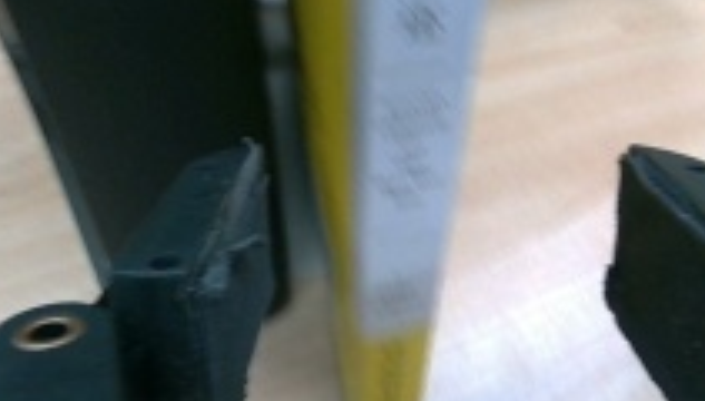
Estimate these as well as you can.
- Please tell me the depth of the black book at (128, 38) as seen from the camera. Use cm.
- 11 cm
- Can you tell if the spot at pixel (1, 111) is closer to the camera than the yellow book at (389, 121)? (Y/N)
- N
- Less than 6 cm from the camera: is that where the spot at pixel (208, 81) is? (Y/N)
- N
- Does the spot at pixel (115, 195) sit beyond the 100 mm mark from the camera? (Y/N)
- Y
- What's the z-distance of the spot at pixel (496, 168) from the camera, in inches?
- 8 in
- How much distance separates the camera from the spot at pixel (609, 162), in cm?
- 21 cm
